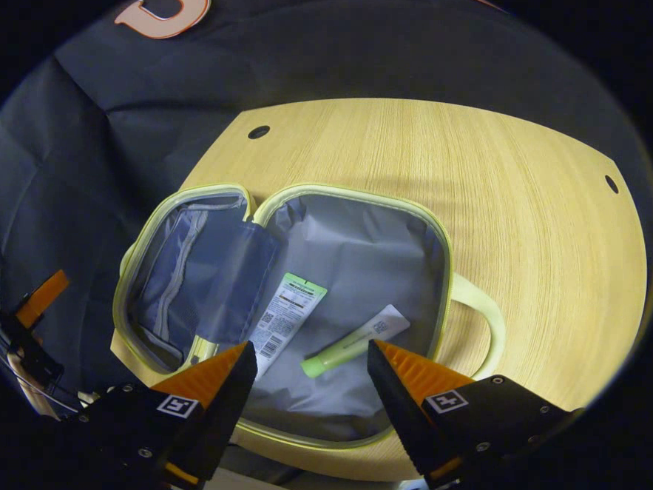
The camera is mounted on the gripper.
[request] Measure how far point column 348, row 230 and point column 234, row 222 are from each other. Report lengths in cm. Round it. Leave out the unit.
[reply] 24
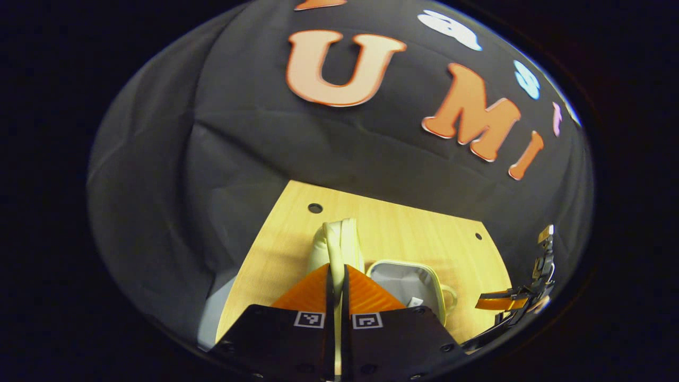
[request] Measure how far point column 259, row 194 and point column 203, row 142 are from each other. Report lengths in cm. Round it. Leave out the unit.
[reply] 36
